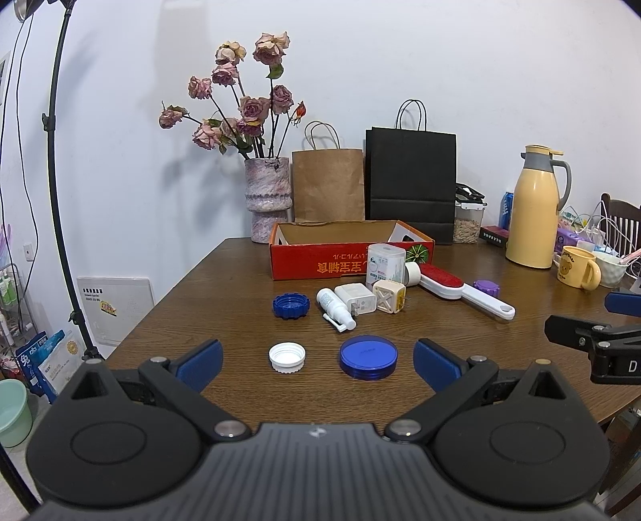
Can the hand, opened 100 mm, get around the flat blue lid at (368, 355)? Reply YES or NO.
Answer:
YES.
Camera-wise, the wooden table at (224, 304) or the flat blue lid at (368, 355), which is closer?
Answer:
flat blue lid
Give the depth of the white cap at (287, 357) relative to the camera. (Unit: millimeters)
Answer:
319
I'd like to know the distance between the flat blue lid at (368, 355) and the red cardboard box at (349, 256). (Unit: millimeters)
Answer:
271
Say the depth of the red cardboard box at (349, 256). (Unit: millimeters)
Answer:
567
